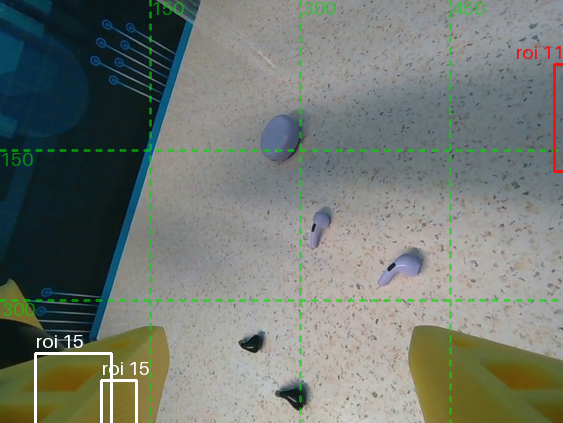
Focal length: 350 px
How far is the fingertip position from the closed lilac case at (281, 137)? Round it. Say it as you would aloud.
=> Twenty-eight centimetres
